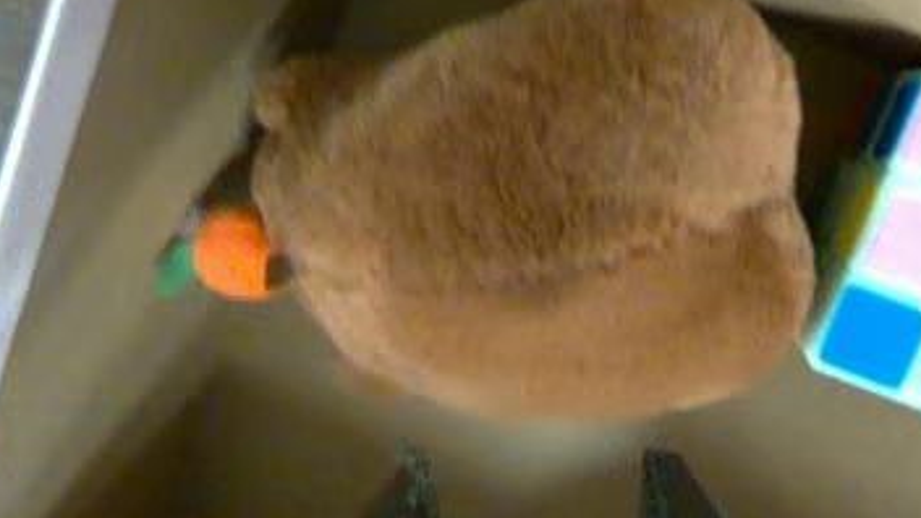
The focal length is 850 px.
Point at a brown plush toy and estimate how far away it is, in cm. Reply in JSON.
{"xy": [524, 184], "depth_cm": 13.6}
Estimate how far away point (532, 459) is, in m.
0.222
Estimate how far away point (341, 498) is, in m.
0.231
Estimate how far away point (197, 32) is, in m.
0.153
